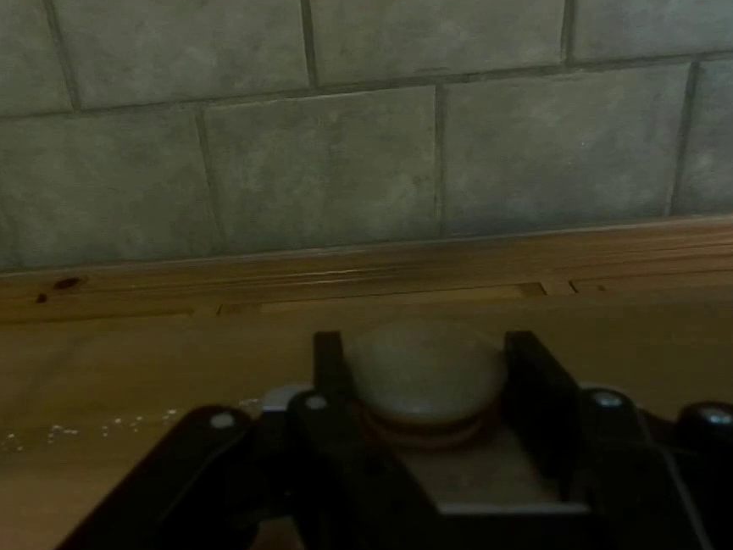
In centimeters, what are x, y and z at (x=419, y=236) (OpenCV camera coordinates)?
(7.2, -5.4, 87.8)

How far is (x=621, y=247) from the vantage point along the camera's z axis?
79.1 centimetres

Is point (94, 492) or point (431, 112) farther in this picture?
point (431, 112)

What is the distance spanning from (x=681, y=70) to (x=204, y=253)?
65.5 centimetres

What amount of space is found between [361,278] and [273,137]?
22.0 centimetres

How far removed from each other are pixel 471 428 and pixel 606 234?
2.347 ft

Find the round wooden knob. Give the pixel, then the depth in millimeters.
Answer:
[427, 376], 166 millimeters

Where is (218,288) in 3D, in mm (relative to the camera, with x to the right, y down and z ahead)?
(-187, 17, 769)

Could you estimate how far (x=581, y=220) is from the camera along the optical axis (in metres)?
0.878

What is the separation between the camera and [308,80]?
77.9cm

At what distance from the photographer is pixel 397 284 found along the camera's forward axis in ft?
2.490

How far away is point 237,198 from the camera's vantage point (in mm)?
843

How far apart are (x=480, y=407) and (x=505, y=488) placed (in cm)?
2.0

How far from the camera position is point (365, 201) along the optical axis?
0.852 m

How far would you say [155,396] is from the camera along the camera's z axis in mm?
199

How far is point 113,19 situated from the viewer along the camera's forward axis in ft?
2.415

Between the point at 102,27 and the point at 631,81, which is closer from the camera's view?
the point at 102,27
